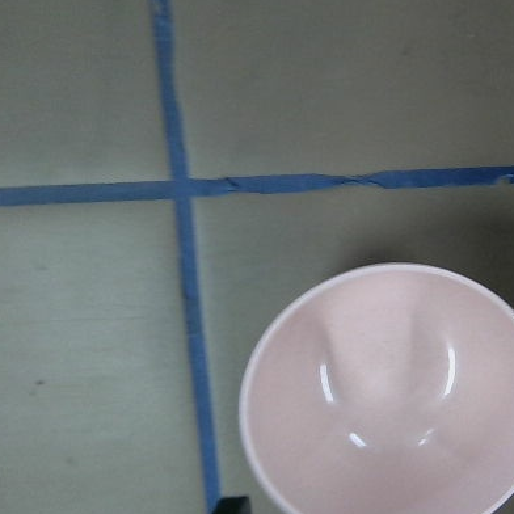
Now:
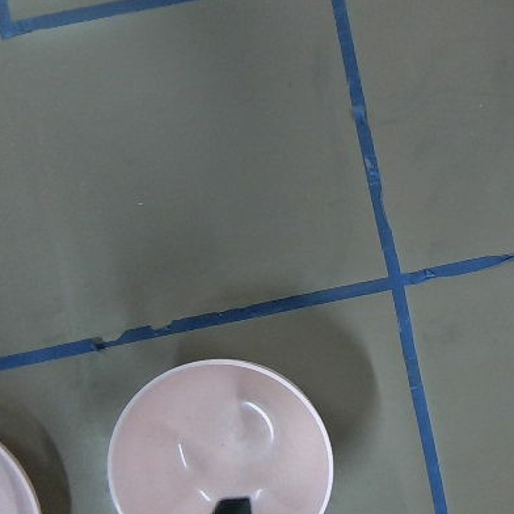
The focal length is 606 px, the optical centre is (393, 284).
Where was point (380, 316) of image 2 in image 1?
[155, 233]
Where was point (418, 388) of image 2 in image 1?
[200, 337]
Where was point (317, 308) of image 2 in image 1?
[64, 208]
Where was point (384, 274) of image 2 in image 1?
[166, 176]
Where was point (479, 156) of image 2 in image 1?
[321, 23]
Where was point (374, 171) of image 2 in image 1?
[160, 17]
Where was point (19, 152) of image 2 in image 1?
out of view
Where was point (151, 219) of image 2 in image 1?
out of view
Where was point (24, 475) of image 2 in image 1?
out of view
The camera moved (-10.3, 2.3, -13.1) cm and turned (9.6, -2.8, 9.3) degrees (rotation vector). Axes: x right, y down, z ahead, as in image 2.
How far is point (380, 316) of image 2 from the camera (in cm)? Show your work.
Same point in image 1: (155, 233)
Lens distortion: small
With the camera's turn undone = (155, 233) rotated by (-9.6, 2.8, -9.3) degrees = (191, 371)
Parallax in x = 191 - 380 = -189 px
Pixels from centre = 191 - 393 = -202 px
Depth = (focal length × move right - pixels from centre × move ahead) / parallax = (606 × (-10.3) - (-202) × (-13.1)) / (-189) = (-6241.8 - 2646.2) / (-189) = -8888 / (-189) = 47.0 cm
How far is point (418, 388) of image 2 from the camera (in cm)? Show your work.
Same point in image 1: (200, 337)
Lens distortion: small
With the camera's turn undone = (200, 337) rotated by (-9.6, 2.8, -9.3) degrees = (246, 469)
Parallax in x = 246 - 418 = -172 px
Pixels from centre = 246 - 393 = -147 px
Depth = (focal length × move right - pixels from centre × move ahead) / parallax = (606 × (-10.3) - (-147) × (-13.1)) / (-172) = (-6241.8 - 1925.7) / (-172) = -8167.5 / (-172) = 47.5 cm
